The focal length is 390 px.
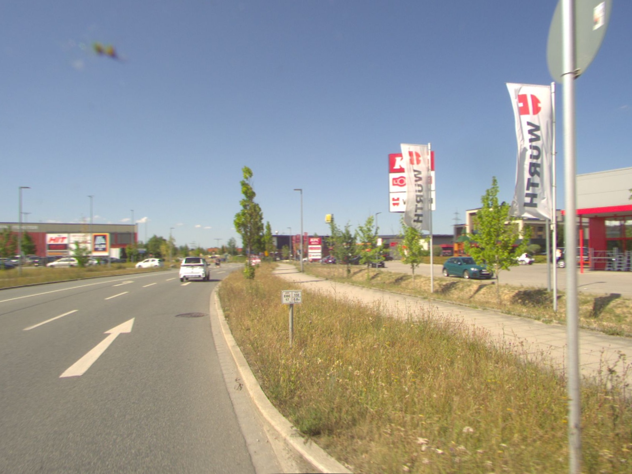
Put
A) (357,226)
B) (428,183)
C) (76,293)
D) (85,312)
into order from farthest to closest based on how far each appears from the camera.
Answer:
(357,226) → (428,183) → (76,293) → (85,312)

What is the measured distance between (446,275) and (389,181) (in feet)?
156

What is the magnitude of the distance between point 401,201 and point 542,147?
60878 millimetres

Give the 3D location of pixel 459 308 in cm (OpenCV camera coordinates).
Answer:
(346, 166, 935)

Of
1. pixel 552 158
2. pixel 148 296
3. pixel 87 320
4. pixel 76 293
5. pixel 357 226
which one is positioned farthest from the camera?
pixel 357 226

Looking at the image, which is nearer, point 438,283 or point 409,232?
point 409,232

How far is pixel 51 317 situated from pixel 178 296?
16.3ft

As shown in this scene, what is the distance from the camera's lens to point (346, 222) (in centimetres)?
3651

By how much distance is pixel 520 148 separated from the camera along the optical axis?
11326 millimetres

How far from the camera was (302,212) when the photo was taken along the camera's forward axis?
3485 centimetres

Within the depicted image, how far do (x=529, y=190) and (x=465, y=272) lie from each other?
14450 millimetres

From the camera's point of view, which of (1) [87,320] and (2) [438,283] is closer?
(1) [87,320]

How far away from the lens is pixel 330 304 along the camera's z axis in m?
8.40

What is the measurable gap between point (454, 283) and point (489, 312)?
52.4 ft

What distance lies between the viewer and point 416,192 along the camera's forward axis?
17973mm

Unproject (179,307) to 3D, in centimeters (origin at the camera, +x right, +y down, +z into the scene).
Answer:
(-388, 193, 1098)

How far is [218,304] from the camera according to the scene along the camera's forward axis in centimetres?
1093

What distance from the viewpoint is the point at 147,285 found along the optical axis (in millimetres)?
19118

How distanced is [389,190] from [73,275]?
5545cm

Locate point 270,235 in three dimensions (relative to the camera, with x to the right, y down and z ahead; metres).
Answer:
(-7.41, -0.29, 62.83)

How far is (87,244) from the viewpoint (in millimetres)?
43739

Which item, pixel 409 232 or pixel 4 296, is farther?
pixel 409 232

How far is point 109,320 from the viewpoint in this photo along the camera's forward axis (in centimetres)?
875
